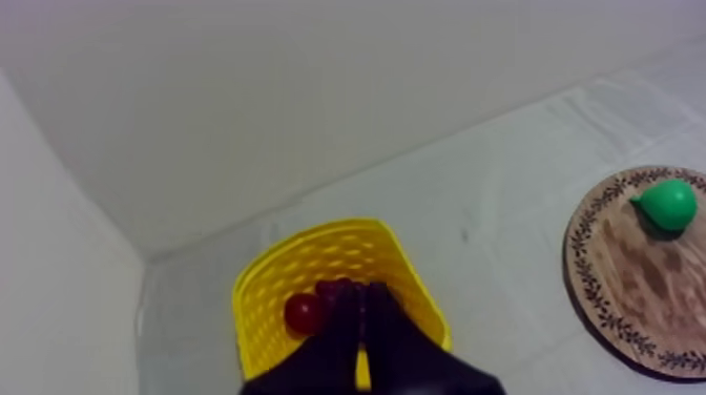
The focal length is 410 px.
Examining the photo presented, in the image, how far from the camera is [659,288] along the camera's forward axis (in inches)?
13.86

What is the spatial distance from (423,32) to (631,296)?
1.521 feet

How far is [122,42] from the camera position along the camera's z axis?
1.579 ft

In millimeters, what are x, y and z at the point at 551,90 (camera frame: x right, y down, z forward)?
(354, -198, 647)

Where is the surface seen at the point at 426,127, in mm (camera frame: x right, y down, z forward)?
(122, -123, 664)

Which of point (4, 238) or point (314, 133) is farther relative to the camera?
point (314, 133)

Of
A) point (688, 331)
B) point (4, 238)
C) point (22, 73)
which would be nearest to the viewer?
point (688, 331)

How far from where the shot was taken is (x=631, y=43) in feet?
2.083

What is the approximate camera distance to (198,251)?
2.219ft

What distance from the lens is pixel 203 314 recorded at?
567 mm

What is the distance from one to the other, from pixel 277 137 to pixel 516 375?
47.4cm

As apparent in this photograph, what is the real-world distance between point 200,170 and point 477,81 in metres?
0.477

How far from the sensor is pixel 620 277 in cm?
37.9

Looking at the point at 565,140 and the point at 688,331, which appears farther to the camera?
the point at 565,140

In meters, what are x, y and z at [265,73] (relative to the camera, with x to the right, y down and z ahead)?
(-0.127, -0.187, 0.563)

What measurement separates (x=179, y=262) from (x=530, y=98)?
68.6 cm

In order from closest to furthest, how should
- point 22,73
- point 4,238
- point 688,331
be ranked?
point 688,331 < point 4,238 < point 22,73

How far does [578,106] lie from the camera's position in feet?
1.959

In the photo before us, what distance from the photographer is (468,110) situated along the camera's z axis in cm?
66.1

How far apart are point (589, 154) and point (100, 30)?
2.401 ft

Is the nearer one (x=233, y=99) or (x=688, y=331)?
(x=688, y=331)

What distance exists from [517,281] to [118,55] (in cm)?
61.3

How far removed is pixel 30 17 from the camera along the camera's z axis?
1.354 feet
